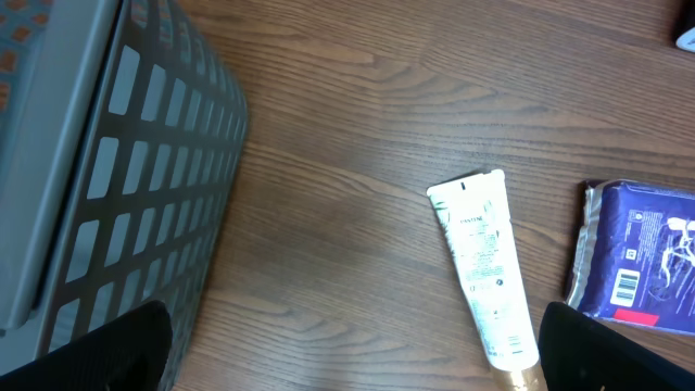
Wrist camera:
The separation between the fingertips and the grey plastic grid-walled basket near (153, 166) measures 0.142 meters.
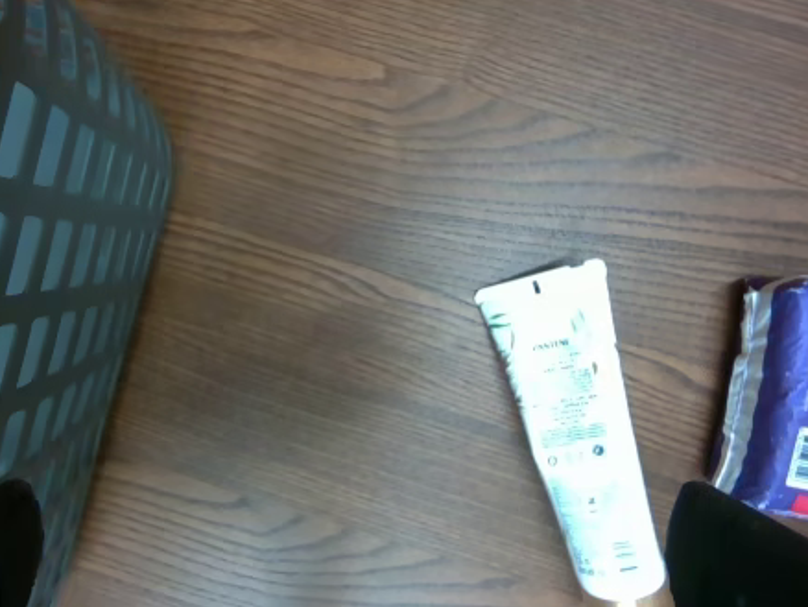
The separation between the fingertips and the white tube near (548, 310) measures 0.280 meters.
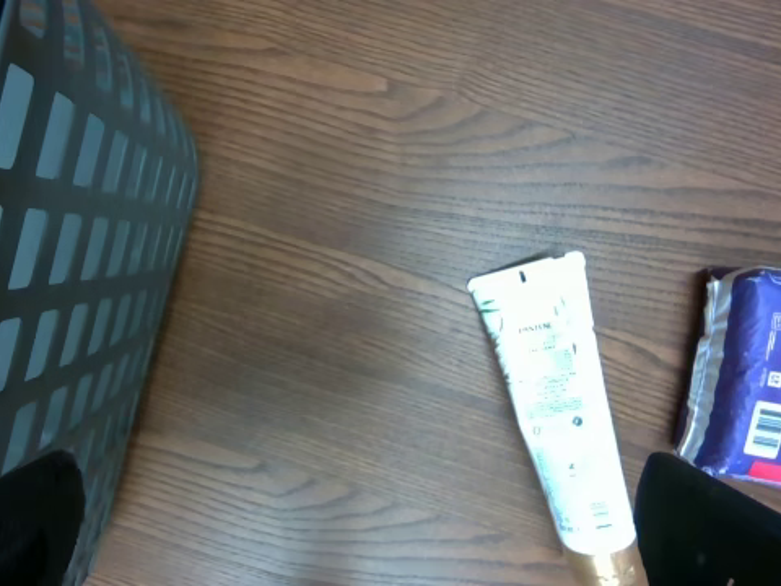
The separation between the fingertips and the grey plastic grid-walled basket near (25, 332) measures 0.138 meters.
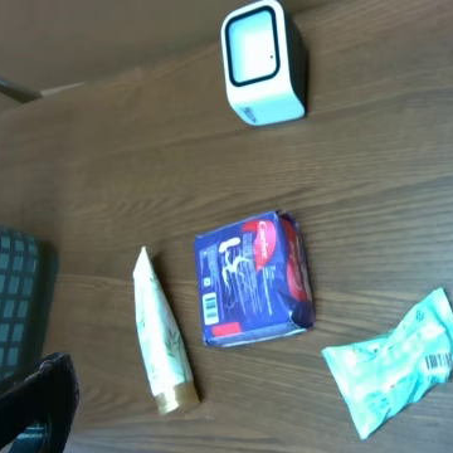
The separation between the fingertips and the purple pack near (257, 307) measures 0.331 meters.
